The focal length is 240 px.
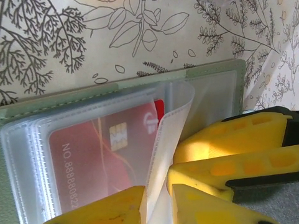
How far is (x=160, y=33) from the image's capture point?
0.379 ft

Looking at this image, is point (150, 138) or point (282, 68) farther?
point (282, 68)

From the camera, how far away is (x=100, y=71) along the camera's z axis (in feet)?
0.327

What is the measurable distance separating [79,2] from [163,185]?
0.095 meters

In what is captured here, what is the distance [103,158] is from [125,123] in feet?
0.054

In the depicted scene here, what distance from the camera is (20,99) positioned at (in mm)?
83

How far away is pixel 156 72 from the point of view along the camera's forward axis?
0.396 ft

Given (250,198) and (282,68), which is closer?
(250,198)

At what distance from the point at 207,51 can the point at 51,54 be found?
0.091 meters

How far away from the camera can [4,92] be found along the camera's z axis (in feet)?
0.259

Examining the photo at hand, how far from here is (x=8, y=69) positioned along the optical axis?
7.8 centimetres

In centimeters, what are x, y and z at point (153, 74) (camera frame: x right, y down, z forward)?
(0.2, -1.9, 12.0)

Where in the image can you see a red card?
(94, 159)

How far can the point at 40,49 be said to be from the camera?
8.3cm

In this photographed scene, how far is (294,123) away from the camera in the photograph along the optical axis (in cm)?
12.0

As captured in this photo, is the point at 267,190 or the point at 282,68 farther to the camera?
the point at 282,68

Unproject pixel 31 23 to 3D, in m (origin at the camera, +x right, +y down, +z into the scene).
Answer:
(-0.038, -0.029, 0.079)

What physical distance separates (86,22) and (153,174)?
0.245 ft
